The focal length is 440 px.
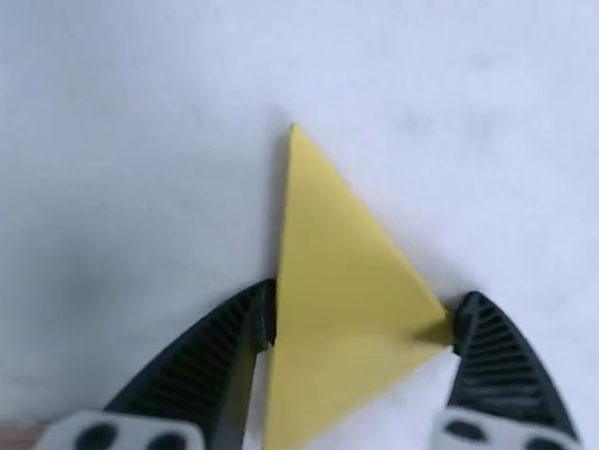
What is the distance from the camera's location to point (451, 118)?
9.7 cm

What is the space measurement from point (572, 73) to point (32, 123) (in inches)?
4.71

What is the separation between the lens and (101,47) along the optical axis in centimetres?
9.8

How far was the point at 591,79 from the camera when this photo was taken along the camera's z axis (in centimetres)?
9.1

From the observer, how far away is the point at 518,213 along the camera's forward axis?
10.3cm

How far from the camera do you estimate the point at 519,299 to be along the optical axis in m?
0.11

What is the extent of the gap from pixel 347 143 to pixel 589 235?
0.196 ft

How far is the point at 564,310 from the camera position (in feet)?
0.36

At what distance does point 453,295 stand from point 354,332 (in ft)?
0.09

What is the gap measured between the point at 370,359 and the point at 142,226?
67 mm

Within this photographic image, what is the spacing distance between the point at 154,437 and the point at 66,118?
0.07 meters

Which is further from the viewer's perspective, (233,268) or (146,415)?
(233,268)

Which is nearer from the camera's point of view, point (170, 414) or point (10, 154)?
point (170, 414)

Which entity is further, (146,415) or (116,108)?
(116,108)

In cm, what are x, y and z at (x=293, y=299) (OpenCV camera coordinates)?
(-0.1, 1.9, 11.2)

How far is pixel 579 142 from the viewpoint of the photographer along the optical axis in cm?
9.6

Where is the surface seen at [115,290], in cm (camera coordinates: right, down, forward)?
(-4.9, 1.7, 11.9)

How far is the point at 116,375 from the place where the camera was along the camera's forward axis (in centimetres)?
12.9

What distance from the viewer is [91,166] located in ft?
0.35

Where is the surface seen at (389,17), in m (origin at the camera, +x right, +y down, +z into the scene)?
(0.018, -0.042, 0.091)

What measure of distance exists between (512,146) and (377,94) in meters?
0.03
